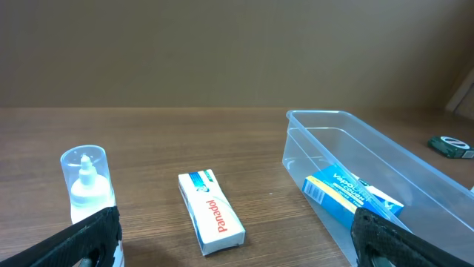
To push the container at (331, 139) off the nearer of the photo's left and right edges, which side of it do I poke, left or right?
a) right
b) left

b

With pixel x increasing to the right, is the container at (331, 139)'s x-coordinate minus the image centre's x positive or negative?
a) positive
b) negative

a

Suppose someone nudged the bottle at (84, 165) closer to the gripper. In the camera's view, would it shift right or left?
a) right
b) left

a

